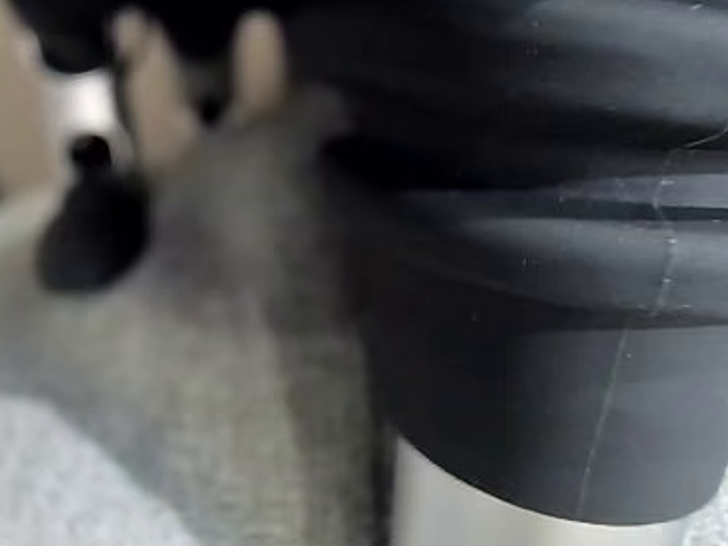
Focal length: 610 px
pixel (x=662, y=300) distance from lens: 70 millimeters.
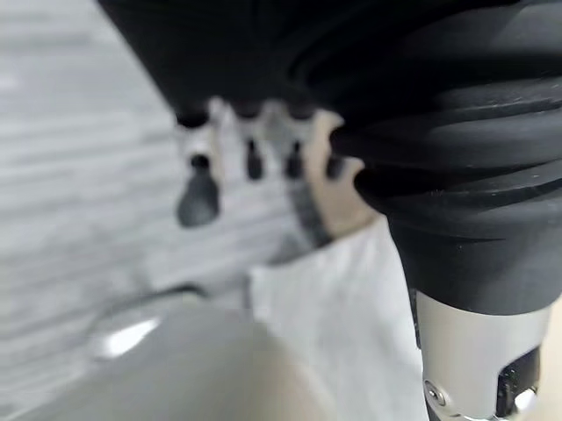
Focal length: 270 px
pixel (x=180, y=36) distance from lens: 105 millimeters.
